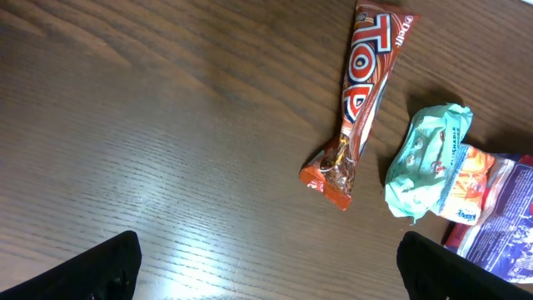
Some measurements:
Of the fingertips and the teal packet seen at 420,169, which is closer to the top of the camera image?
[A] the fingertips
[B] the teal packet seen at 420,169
B

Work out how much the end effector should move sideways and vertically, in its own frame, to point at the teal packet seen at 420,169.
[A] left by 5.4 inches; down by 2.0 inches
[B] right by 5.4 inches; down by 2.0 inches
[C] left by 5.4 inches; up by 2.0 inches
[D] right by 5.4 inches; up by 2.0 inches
B

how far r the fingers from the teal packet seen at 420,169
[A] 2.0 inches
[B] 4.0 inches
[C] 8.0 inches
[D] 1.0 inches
C

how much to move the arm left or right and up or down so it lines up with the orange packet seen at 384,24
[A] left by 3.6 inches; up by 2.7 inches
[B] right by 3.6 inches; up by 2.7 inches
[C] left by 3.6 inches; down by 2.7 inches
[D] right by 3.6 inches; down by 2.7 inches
B

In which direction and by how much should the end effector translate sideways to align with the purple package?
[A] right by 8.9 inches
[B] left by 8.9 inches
A

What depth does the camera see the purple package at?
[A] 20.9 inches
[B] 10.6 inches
B

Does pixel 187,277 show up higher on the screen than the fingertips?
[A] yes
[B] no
B

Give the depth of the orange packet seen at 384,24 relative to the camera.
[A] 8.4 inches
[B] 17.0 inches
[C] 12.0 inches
A

